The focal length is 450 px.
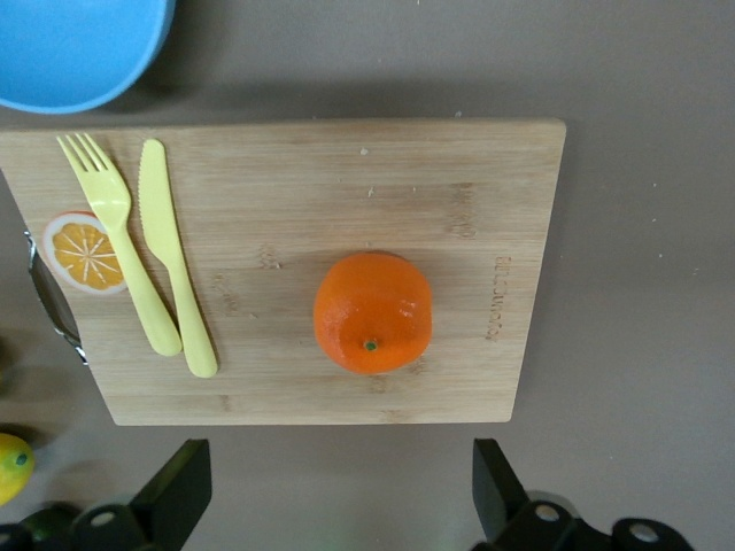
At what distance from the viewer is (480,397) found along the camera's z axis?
0.353 metres

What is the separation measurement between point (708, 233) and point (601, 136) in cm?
10.9

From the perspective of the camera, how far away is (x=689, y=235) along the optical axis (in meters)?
0.297

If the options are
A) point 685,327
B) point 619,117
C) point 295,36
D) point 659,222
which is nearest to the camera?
point 295,36

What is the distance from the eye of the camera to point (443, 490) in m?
0.430

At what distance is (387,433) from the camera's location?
38.9 centimetres

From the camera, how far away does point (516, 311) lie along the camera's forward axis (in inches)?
12.29

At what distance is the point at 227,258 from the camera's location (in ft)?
0.954

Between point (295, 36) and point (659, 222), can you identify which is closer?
point (295, 36)

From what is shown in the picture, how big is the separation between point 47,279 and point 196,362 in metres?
0.118

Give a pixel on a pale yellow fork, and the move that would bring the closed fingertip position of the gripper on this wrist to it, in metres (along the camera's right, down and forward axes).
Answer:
(116,234), offset (-0.147, -0.090, 0.109)

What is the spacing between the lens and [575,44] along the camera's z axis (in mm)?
240

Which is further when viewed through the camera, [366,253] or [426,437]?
[426,437]

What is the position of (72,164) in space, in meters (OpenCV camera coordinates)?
(-0.170, -0.066, 0.251)

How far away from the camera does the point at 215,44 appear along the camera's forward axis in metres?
0.240

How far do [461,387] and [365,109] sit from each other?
0.711 ft

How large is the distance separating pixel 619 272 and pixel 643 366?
96mm

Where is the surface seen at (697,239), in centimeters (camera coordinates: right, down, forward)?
(22.1, -2.8, 29.8)
